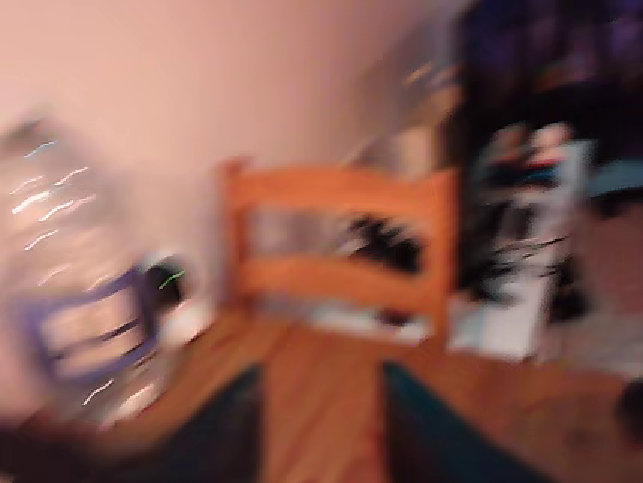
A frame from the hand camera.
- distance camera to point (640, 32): 274 centimetres.
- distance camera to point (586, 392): 70 centimetres.
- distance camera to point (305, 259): 94 centimetres.
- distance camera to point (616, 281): 209 centimetres.
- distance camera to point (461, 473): 9 centimetres.
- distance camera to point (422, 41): 185 centimetres.
